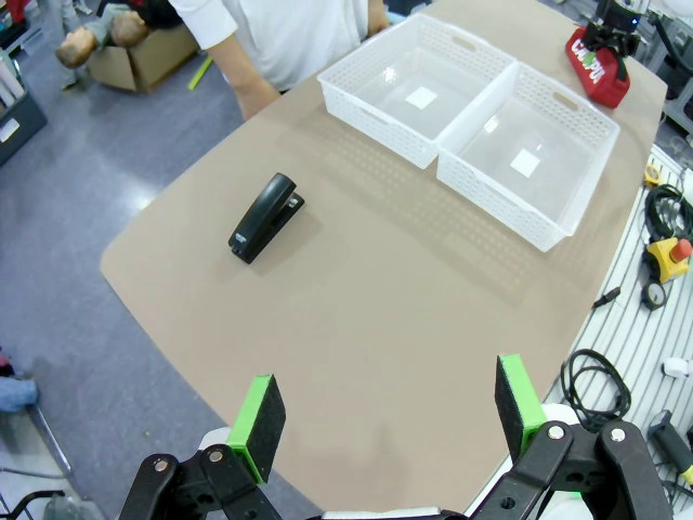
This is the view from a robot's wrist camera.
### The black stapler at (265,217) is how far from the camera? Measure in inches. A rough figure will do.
Roughly 19 in.

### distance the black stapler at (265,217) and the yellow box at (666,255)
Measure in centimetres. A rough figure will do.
Roughly 74 cm.

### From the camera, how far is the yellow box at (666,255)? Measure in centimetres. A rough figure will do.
Roughly 60 cm.

